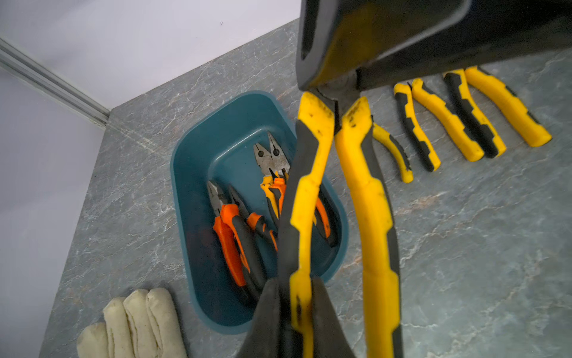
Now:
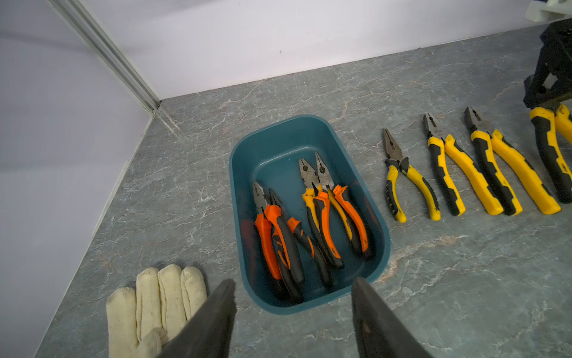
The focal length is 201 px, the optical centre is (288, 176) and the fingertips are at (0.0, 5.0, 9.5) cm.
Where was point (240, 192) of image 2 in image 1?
[194, 196]
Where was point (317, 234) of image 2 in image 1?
[278, 226]
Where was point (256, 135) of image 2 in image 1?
[198, 129]
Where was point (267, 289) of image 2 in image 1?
[234, 298]
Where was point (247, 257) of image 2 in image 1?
[204, 271]
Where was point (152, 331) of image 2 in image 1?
out of view
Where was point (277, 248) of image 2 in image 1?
[238, 251]
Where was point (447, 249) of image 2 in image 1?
[425, 213]
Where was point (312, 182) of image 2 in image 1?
[269, 168]
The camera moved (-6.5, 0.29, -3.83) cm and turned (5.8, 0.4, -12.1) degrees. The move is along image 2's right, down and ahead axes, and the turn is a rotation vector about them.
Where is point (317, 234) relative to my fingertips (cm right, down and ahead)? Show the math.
Same point in image 1: (278, 226)
Lens distortion: small
With the camera's turn undone = (278, 226) rotated by (-5.8, -0.4, 12.1) degrees = (264, 245)
Shift in x = 264 - 317 = -53 px
Pixels from centre = 264 - 288 = -24 px
Depth = (focal length * move right - pixels from centre * move ahead) / shift = (201 * (-6.5) - (-24) * (-3.83)) / (-53) = (-1306.5 - 91.92) / (-53) = -1398.42 / (-53) = 26.4 cm
Right of the camera: about 3.8 cm
Down from the camera: about 7.1 cm
From the fingertips = (right, down, depth) - fingertips = (3.8, 7.1, 26.4) - (0.0, 5.0, 9.5) = (3.8, 2.1, 16.9) cm
Between the fingers? no
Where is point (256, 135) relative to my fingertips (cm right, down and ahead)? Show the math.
Same point in image 1: (198, 129)
Lens distortion: small
With the camera's turn undone = (198, 129) rotated by (-5.8, -0.4, 12.1) degrees = (208, 132)
Shift in x = 208 - 256 = -48 px
Pixels from centre = 208 - 288 = -80 px
Depth = (focal length * move right - pixels from centre * move ahead) / shift = (201 * (-6.5) - (-80) * (-3.83)) / (-48) = (-1306.5 - 306.4) / (-48) = -1612.9 / (-48) = 33.6 cm
Right of the camera: about -5.5 cm
Down from the camera: about -6.4 cm
From the fingertips = (right, down, depth) - fingertips = (-5.5, -6.4, 33.6) - (0.0, 5.0, 9.5) = (-5.5, -11.4, 24.1) cm
Between the fingers? no
